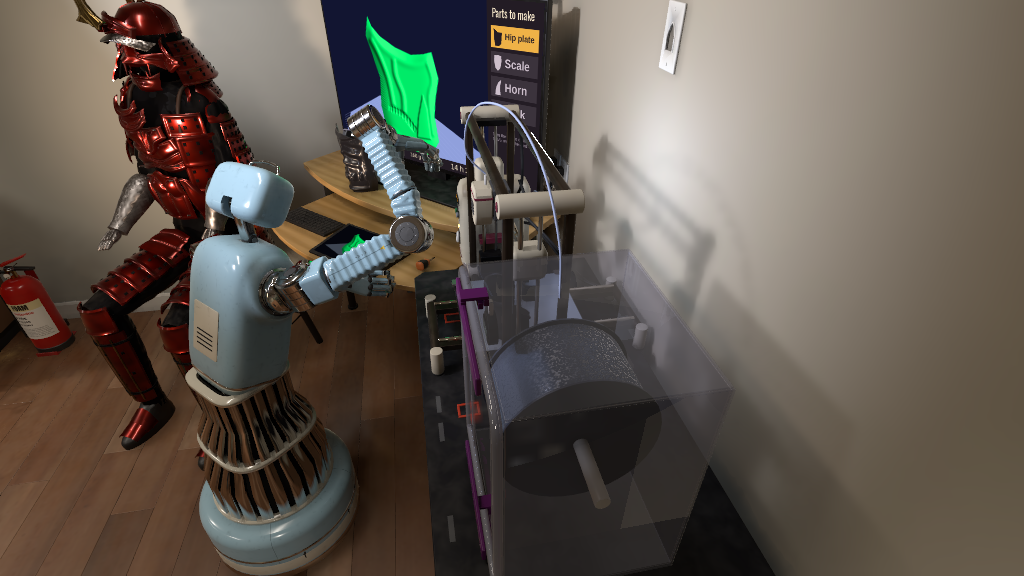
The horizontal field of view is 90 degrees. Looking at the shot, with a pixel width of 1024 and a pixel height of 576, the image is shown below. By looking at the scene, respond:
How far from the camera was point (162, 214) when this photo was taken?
8.263 feet

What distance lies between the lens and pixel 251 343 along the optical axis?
1294 mm

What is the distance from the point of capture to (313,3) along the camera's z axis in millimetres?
2153

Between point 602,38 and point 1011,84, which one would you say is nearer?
point 1011,84

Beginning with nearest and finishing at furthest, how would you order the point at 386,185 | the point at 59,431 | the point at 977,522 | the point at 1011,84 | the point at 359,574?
1. the point at 1011,84
2. the point at 977,522
3. the point at 386,185
4. the point at 359,574
5. the point at 59,431

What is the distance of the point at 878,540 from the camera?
2.234ft

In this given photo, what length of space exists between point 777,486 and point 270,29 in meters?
2.44

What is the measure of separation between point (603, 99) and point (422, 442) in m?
1.46

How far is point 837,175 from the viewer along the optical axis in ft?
2.26

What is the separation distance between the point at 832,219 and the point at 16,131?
119.50 inches

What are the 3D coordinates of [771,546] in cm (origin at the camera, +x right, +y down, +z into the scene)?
(46.1, 45.9, 91.0)

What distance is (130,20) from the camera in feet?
5.21

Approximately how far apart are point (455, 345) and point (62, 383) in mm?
2212

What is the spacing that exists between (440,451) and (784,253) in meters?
0.74

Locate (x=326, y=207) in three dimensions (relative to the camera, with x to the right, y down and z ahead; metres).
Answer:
(-0.787, -0.342, 2.172)

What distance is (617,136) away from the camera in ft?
4.61

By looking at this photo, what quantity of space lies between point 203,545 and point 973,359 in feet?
6.83

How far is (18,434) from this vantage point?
2089mm

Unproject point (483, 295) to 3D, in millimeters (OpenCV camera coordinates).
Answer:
(-42, 11, 752)

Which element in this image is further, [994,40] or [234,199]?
[234,199]

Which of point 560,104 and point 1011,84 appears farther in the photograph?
point 560,104

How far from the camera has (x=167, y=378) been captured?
2361 mm

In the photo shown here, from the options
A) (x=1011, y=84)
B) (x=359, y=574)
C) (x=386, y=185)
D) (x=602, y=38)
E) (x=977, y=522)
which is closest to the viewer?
(x=1011, y=84)
